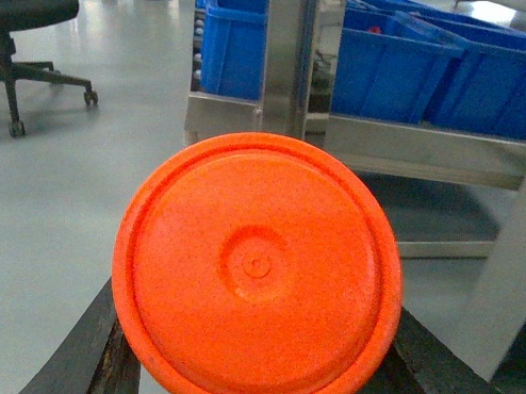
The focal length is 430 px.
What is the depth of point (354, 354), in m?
0.065
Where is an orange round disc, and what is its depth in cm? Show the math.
Location: (258, 264)
Edge pixels: (113, 278), (400, 278)
Apparent size = 400 − 113 = 287 px
True size ≈ 4.5 cm
Depth = focal length × true size / apparent size = 430 × 4.5 / 287 = 6.7 cm
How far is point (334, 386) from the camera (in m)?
0.064
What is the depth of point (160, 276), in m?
0.069
